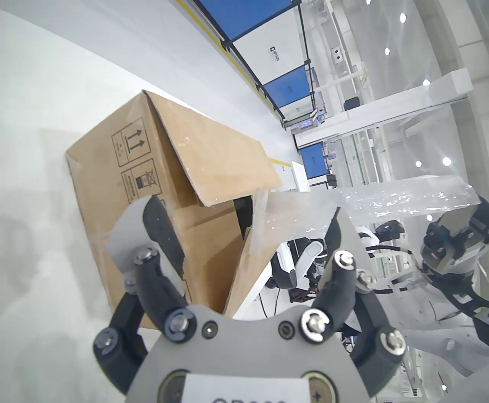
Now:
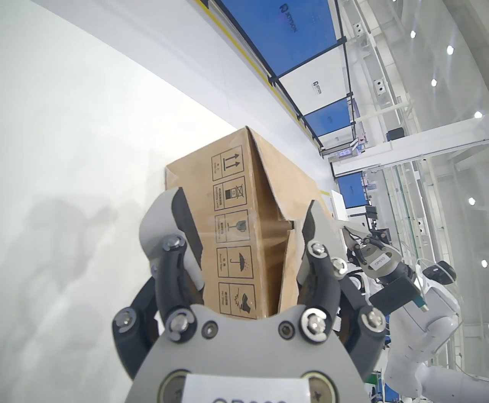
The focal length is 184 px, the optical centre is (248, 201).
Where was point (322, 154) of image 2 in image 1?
[284, 126]
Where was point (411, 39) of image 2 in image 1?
[367, 6]
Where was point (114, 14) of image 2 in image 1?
out of view
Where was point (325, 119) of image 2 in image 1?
[285, 89]
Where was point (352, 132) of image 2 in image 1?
[312, 102]
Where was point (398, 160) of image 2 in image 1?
[354, 129]
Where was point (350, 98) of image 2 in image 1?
[308, 67]
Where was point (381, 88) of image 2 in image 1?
[338, 57]
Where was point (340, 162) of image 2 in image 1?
[302, 133]
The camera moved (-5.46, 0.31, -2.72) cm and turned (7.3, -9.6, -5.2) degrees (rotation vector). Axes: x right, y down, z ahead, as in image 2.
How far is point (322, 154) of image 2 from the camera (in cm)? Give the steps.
Same point in image 1: (284, 126)
Lens distortion: small
Without the rotation = (284, 126) rotated by (-7.3, 9.6, 5.2) degrees = (321, 154)
Disparity in x = 321 − 322 = -1 px, too small to triangulate
Depth by eye ≈ 550.6 cm
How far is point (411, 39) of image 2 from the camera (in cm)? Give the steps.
Same point in image 1: (367, 6)
Lens distortion: too large to triangulate
Depth by eye ≈ 420.2 cm
